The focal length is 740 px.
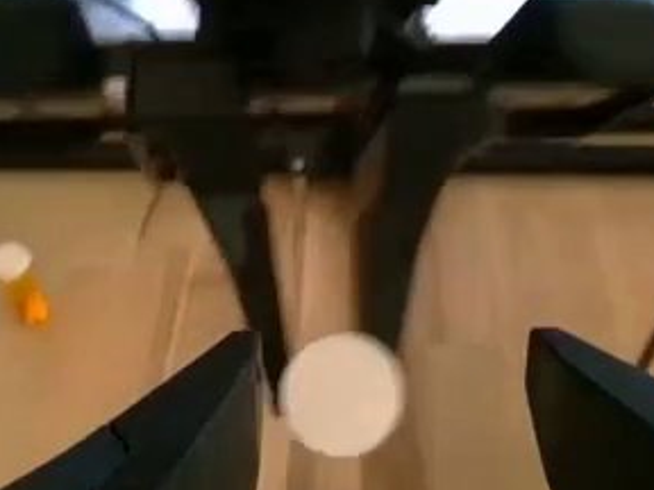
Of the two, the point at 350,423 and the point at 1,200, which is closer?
the point at 350,423

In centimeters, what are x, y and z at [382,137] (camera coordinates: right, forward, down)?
(1.3, 17.2, -2.5)

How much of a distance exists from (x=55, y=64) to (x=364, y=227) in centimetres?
7.9

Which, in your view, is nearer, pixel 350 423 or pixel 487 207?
pixel 350 423

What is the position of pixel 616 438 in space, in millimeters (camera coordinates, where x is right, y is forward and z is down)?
(31, 79, 21)

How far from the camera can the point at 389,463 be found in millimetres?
439

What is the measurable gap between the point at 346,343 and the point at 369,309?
0.023 metres

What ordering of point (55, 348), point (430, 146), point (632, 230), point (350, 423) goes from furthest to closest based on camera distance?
point (632, 230)
point (55, 348)
point (430, 146)
point (350, 423)

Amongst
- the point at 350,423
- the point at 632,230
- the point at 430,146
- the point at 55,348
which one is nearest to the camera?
the point at 350,423

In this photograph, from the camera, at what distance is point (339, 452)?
149 millimetres

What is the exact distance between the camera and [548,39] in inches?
6.95

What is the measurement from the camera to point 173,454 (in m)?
0.069

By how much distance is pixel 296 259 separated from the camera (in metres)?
0.548

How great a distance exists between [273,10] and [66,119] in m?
0.054

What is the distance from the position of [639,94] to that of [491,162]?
0.429 metres

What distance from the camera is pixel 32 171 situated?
2.033 feet

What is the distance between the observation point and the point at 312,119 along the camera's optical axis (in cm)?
18.7

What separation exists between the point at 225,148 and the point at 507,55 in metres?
0.078

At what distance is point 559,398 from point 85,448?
0.057m

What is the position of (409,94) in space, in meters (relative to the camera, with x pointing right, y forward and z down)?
(0.019, 0.169, -0.035)

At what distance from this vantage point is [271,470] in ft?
1.439

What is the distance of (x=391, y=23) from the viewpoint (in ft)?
0.566

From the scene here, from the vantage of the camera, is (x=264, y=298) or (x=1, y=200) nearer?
(x=264, y=298)
